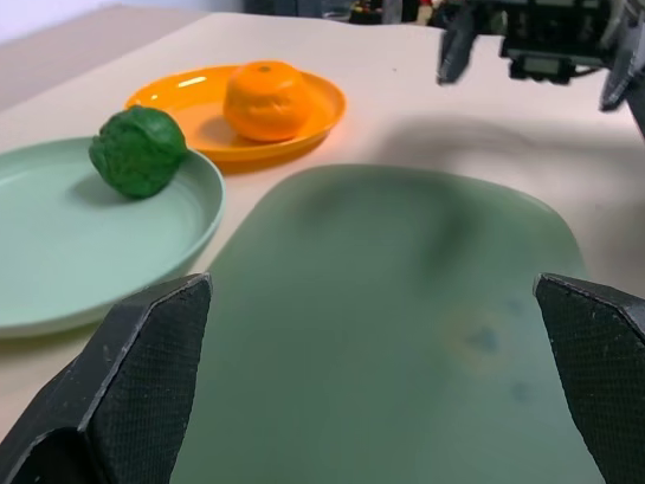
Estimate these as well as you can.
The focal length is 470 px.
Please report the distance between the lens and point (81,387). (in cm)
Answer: Around 6 centimetres.
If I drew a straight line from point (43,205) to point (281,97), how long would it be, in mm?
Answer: Around 189 millimetres.
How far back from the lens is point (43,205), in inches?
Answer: Around 13 inches.
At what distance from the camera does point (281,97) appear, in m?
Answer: Around 0.37 metres.
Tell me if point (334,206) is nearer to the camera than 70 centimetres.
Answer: Yes.
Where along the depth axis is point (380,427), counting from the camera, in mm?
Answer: Around 194 millimetres.
